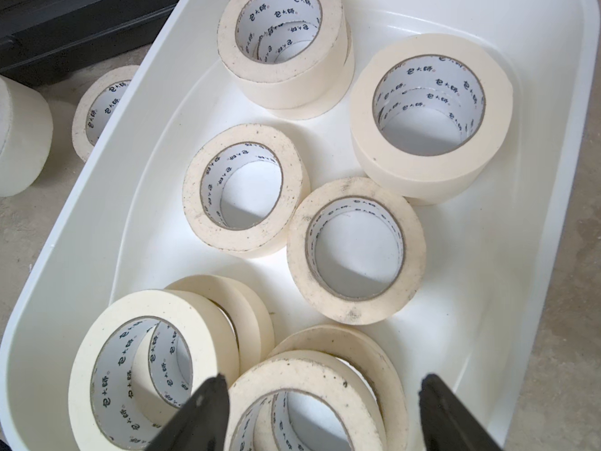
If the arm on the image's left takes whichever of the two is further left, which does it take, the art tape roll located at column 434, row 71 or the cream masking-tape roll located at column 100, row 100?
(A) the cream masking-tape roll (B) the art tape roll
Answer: (A)
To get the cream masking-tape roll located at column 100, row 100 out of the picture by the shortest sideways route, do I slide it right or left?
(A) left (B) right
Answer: (A)
